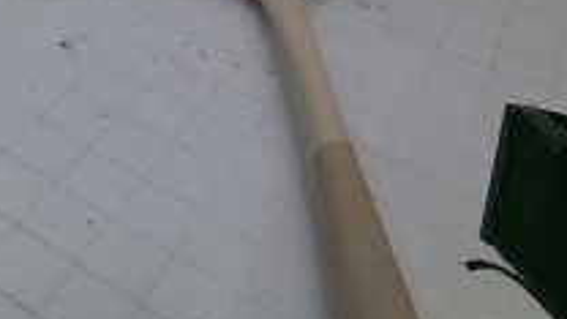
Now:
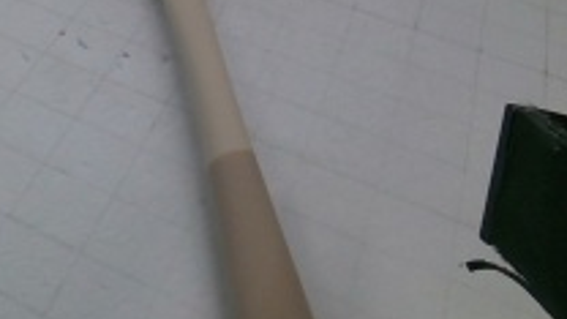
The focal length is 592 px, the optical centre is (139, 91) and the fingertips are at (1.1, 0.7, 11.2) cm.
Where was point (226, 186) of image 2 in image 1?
[328, 167]
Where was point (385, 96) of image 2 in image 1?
[464, 121]
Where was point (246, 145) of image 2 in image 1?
[346, 139]
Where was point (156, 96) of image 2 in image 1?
[265, 100]
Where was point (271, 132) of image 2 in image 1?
[362, 138]
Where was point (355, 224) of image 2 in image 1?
[435, 217]
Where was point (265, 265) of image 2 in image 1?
[360, 234]
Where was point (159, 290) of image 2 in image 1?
[267, 247]
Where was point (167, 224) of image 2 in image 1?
[274, 199]
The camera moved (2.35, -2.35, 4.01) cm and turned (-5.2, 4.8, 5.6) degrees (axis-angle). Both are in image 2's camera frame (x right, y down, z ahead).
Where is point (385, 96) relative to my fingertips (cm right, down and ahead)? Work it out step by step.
Match in image 1: (464, 121)
Lens distortion: small
Without the rotation = (464, 121) rotated by (5.2, -4.8, -5.6) degrees = (401, 39)
Parallax in y = 39 - 96 = -57 px
Pixels from centre = 39 - 91 = -52 px
Depth = (focal length * move down - pixels from centre * move ahead) / parallax = (592 * (-2.35) - (-52) * 4.01) / (-57) = (-1391.2 - (-208.52)) / (-57) = -1182.68 / (-57) = 20.7 cm
Right of the camera = (x - centre x) * depth / focal length = (385 - 139) * 20.7 / 592 = 8.6 cm
Down from the camera = (y - centre y) * depth / focal length = (96 - 91) * 20.7 / 592 = 0.2 cm
Offset = (right, down, depth) - fingertips = (8.6, 0.2, 20.7) - (1.1, 0.7, 11.2) = (7.5, -0.5, 9.5) cm
Between the fingers? no
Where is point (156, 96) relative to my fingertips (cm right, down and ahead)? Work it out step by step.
Match in image 1: (265, 100)
Lens distortion: small
Without the rotation = (265, 100) rotated by (5.2, -4.8, -5.6) degrees = (212, 37)
Parallax in y = 37 - 96 = -59 px
Pixels from centre = 37 - 91 = -54 px
Depth = (focal length * move down - pixels from centre * move ahead) / parallax = (592 * (-2.35) - (-54) * 4.01) / (-59) = (-1391.2 - (-216.54)) / (-59) = -1174.66 / (-59) = 19.9 cm
Right of the camera = (x - centre x) * depth / focal length = (156 - 139) * 19.9 / 592 = 0.6 cm
Down from the camera = (y - centre y) * depth / focal length = (96 - 91) * 19.9 / 592 = 0.2 cm
Offset = (right, down, depth) - fingertips = (0.6, 0.2, 19.9) - (1.1, 0.7, 11.2) = (-0.5, -0.5, 8.7) cm
Between the fingers? no
